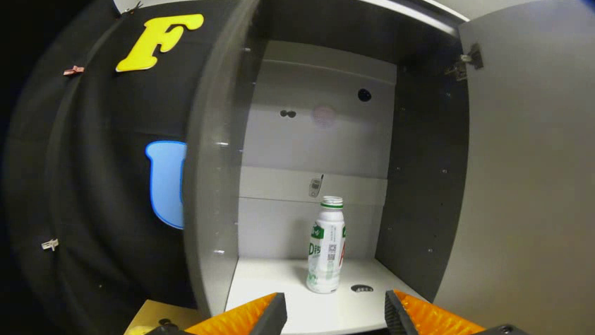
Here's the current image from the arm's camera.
the depth at the bottle at pixel [327, 246]? (in cm) 36.3 centimetres
Out of the surface at [171, 87] and the surface at [290, 290], which one is the farther away? the surface at [171, 87]
The small dark disc at pixel [361, 288] closer than 70 centimetres to the lens? True or false? true
I'd like the distance from the camera to the cabinet floor at pixel [281, 288]. (in cm) 37.2 centimetres
between the surface at [327, 220] and the surface at [351, 167] which is further from camera the surface at [351, 167]
Of the surface at [168, 294] and the surface at [291, 206], which lies nearer to the camera? the surface at [291, 206]
